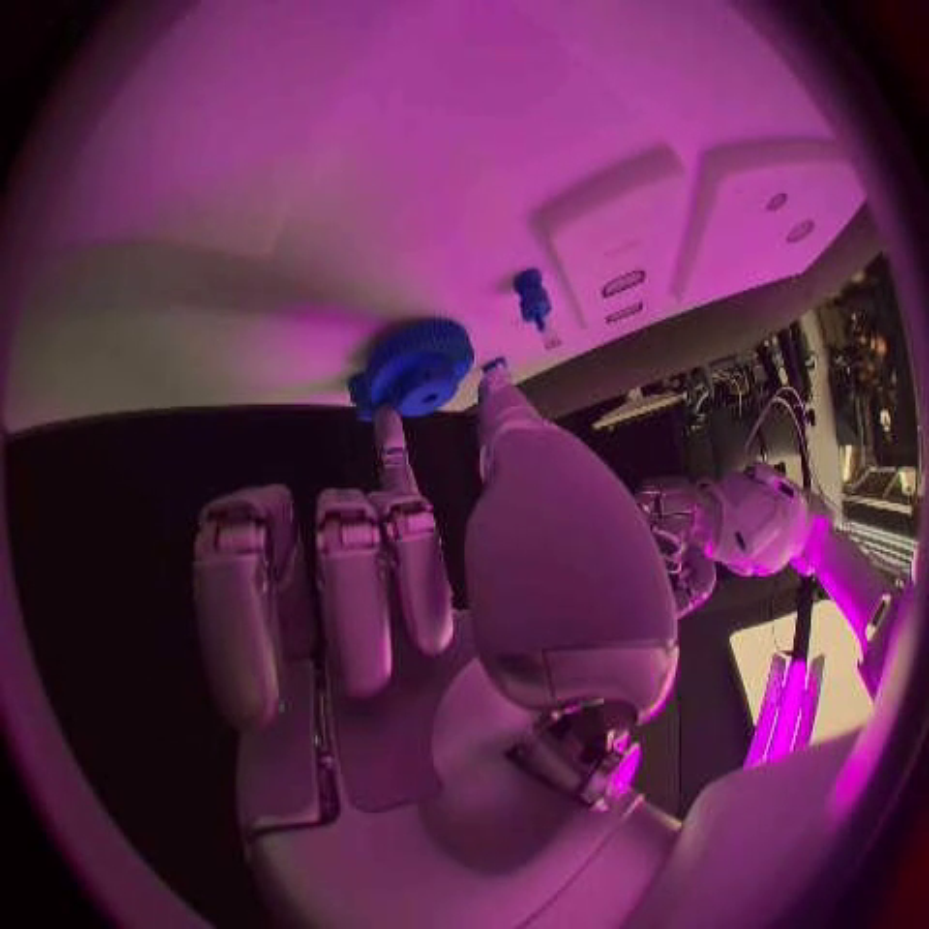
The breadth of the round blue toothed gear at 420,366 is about 4.3 cm.
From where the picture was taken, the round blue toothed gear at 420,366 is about 12.8 cm away.
